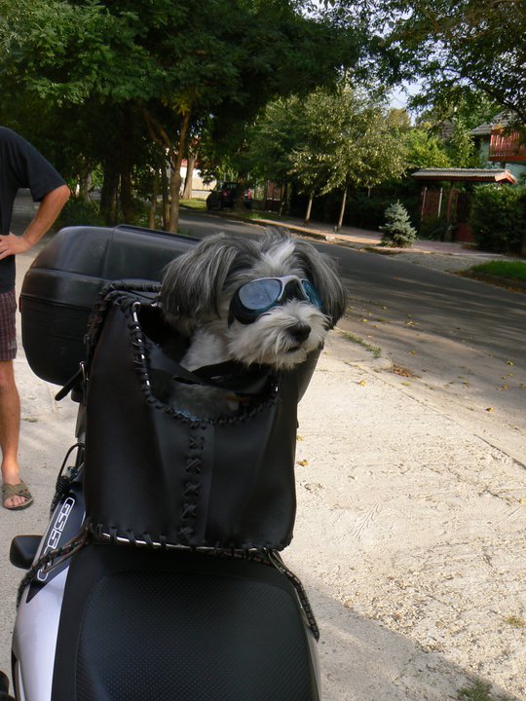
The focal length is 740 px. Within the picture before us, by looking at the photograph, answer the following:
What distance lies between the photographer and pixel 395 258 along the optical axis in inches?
948

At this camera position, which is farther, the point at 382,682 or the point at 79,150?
the point at 79,150

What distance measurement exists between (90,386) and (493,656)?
221 cm

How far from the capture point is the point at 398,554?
146 inches

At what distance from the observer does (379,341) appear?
9734 millimetres

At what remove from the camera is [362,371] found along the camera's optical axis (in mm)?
7387

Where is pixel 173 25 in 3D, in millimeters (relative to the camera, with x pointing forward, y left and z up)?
(13820, 1655, 6034)

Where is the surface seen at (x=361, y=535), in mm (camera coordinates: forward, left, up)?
(3889, -517, -970)

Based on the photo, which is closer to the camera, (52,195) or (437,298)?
(52,195)

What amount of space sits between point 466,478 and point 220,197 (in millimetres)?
40269

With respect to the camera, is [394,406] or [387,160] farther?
[387,160]

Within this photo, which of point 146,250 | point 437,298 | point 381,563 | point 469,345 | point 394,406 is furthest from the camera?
point 437,298

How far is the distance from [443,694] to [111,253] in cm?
196

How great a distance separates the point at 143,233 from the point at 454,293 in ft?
47.5

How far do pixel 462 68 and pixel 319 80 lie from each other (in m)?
3.43

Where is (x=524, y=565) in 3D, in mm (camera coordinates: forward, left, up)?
(3688, -1296, -1064)

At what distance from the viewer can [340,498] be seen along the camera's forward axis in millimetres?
4297

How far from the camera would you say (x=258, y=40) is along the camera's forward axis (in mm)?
14609

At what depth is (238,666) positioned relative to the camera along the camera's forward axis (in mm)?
1336

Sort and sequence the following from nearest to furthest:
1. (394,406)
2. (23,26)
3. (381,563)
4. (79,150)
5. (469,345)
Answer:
(381,563) → (394,406) → (469,345) → (23,26) → (79,150)

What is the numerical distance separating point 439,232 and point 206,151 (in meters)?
16.7

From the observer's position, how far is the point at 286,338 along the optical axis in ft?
5.04

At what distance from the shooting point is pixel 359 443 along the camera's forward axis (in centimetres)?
525
